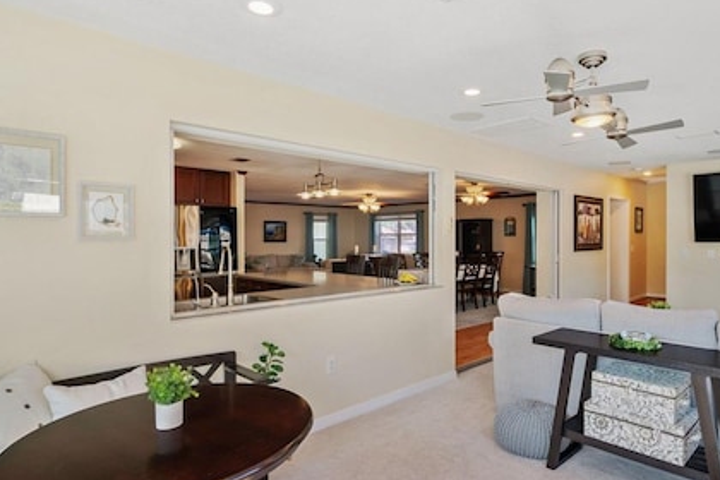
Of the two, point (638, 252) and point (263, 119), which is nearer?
point (263, 119)

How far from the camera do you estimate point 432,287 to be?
4187 mm

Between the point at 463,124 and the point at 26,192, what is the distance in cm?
320

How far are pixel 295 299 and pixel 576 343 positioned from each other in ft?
6.39

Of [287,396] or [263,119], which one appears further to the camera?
[263,119]

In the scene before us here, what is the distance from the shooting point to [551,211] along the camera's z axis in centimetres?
597

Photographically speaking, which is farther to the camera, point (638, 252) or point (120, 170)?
point (638, 252)

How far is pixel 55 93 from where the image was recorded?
237 cm

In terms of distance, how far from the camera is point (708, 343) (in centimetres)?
226

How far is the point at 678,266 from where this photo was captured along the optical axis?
6271mm

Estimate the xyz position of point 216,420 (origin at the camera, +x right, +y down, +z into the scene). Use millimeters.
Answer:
(-490, 639, 1661)

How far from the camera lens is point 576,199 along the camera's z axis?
6220 millimetres

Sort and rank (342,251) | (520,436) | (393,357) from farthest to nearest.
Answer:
(342,251)
(393,357)
(520,436)

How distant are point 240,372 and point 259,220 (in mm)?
9324

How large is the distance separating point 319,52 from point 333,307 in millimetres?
1827

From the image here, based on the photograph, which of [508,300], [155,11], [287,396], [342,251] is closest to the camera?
[287,396]

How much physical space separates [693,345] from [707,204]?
473 centimetres

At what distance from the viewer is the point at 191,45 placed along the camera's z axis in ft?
8.56

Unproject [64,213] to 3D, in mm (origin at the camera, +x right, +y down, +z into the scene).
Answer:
(-1440, -136, 2400)

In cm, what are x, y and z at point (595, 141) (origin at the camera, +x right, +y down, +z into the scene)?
(267, -111, 467)

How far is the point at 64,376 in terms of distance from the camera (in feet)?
7.91

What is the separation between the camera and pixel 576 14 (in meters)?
2.01

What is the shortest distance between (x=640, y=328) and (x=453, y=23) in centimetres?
206
